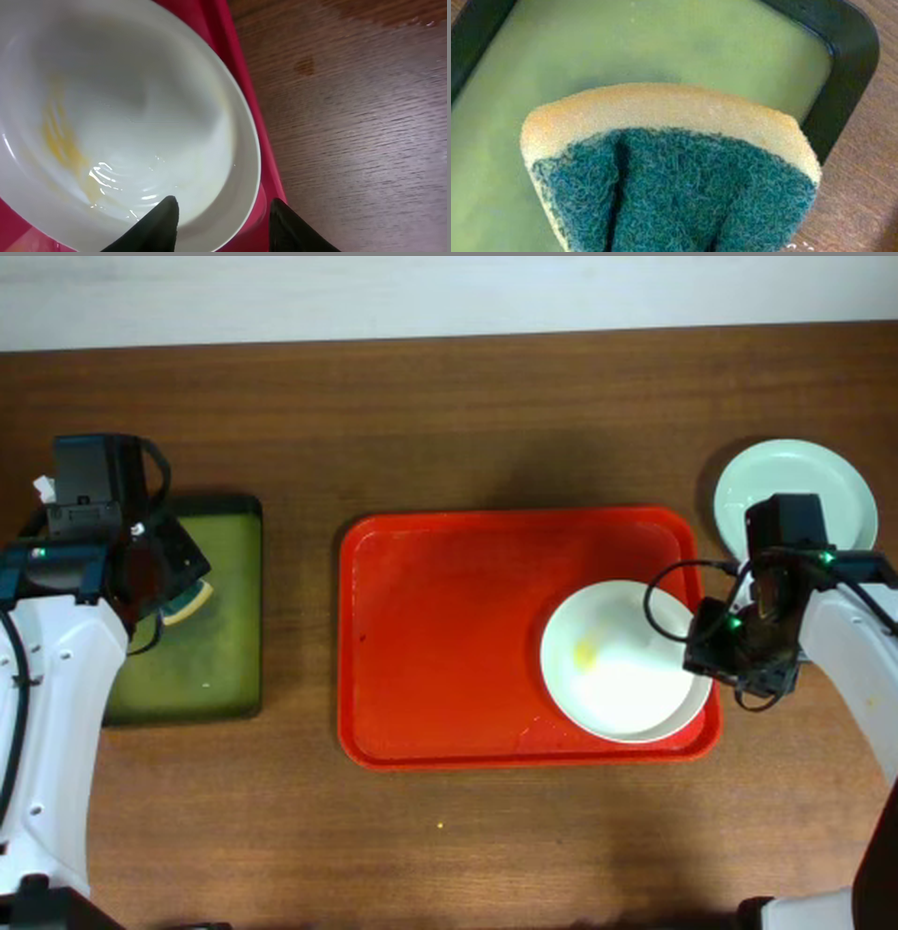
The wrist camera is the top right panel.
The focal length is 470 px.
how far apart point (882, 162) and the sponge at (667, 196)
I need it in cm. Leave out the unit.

24.4

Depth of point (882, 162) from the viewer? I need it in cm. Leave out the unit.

28.7

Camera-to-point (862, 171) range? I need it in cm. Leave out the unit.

28.5

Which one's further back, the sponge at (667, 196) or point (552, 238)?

point (552, 238)

